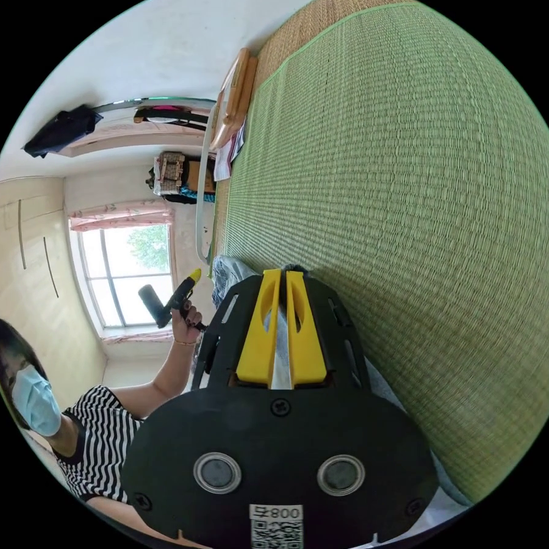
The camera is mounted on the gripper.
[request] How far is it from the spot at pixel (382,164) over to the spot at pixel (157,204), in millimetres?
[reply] Roughly 4286 mm.
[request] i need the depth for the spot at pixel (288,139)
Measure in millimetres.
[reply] I'd estimate 307 mm.
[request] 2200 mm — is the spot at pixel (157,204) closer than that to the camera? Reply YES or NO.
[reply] NO.
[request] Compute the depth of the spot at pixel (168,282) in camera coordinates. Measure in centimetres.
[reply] Depth: 426.3 cm.
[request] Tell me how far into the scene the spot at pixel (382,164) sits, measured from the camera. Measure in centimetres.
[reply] It's roughly 14.6 cm from the lens.
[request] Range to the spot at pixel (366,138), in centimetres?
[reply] 15.4 cm from the camera.
